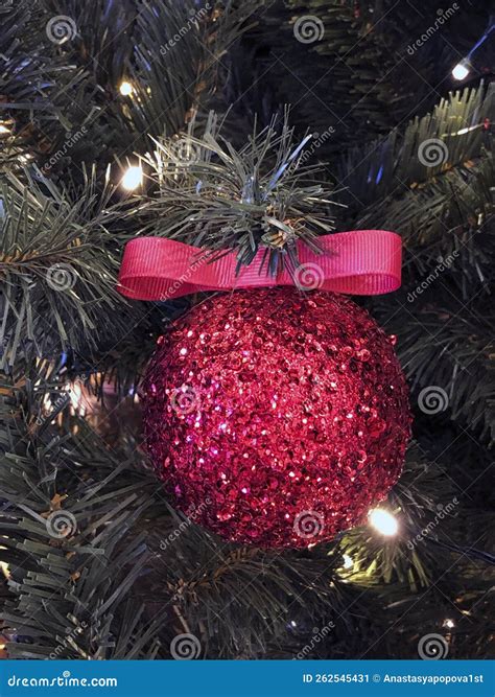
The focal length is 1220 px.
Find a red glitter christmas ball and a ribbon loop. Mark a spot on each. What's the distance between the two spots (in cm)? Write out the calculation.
Red glitter christmas ball: pixel (277, 415), depth ≈ 43.2 cm
Ribbon loop: pixel (312, 272), depth ≈ 46.5 cm
Gap across the image ≈ 5.5 cm
Depth gap = 46.5 - 43.2 = 3.3 cm
Total distance = √(gap across the image² + depth gap²) = √(5.5² + 3.3²) = 6.4 cm
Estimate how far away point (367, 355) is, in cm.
44.9
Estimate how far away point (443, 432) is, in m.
0.582
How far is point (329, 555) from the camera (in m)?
0.531
